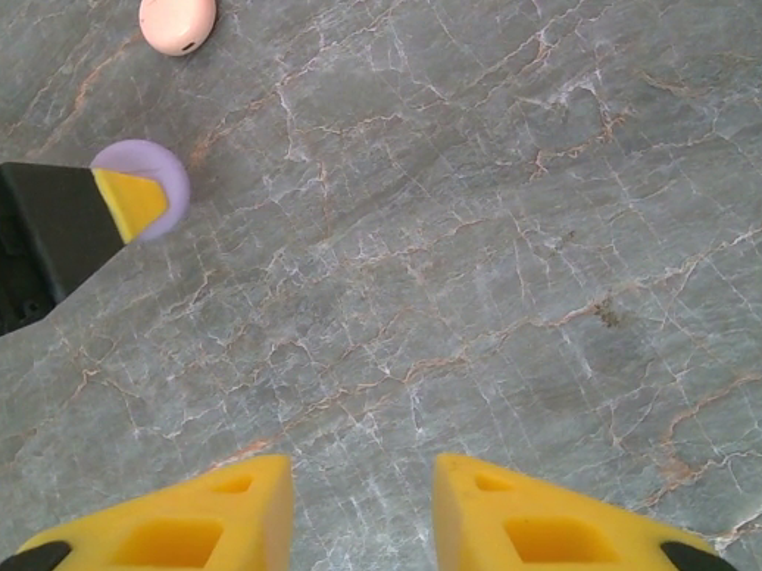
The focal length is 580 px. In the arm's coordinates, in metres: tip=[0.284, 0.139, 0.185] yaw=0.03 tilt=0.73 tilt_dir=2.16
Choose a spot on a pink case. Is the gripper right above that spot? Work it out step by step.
Pink case: pixel (178, 11)
Where the gripper would land: (531, 397)
Gap right in the image ≈ -0.184 m
Gap up in the image ≈ 0.212 m
Image right, in the arm's axes = (cos(yaw), sin(yaw)) = (cos(0.03), sin(0.03)) = (1.000, 0.030)
Image up, in the arm's axes = (-sin(yaw), cos(yaw)) = (-0.030, 1.000)
Move = gap right * image right + gap up * image up = -0.184 * (1.000, 0.030) + 0.212 * (-0.030, 1.000) = (-0.190, 0.206) m
Target = tip + move = (0.284, 0.139) + (-0.190, 0.206) = (0.094, 0.345) m
Length of the move = sqrt((-0.190)^2 + 0.206^2) = 0.280 m
Lined up (within 0.02 m)? 0.280 >= 0.02, so no
